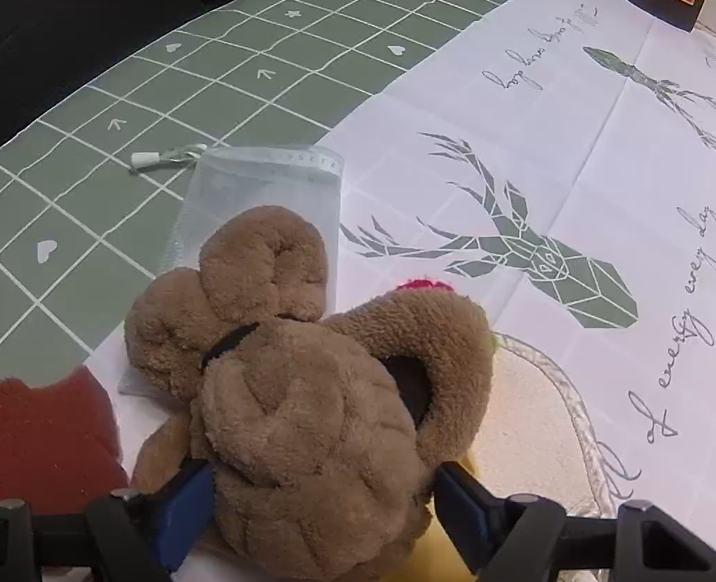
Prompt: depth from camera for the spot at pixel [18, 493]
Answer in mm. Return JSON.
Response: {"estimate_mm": 149}

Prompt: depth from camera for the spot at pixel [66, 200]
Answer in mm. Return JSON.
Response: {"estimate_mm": 270}

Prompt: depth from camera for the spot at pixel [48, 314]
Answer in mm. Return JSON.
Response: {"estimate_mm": 227}

